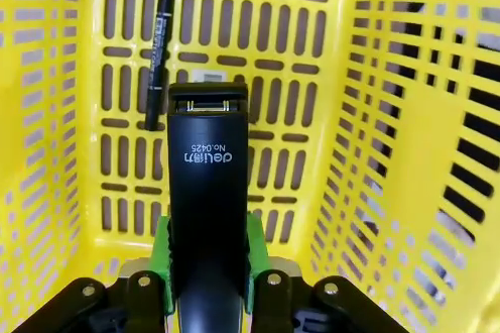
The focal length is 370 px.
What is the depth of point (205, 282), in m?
0.12
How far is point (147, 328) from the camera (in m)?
0.08
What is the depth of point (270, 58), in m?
0.26
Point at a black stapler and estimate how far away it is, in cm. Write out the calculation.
Pixel: (206, 216)
Edge pixels: (169, 218), (246, 218)
Size in the image = 246 − 169 = 77 px
Physical size ≈ 2.5 cm
Depth = focal length × physical size / size in the image = 370 × 2.5 / 77 = 12.0 cm
